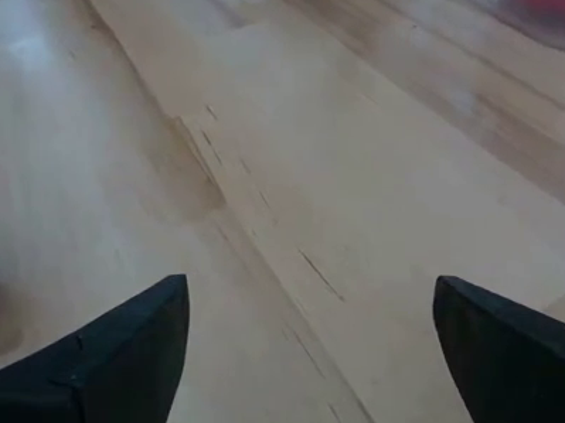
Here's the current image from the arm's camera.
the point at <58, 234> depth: 20.0 cm
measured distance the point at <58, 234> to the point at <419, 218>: 15.4 cm
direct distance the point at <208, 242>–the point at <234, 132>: 6.9 cm
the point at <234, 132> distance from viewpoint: 23.3 cm
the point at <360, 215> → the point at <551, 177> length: 8.2 cm
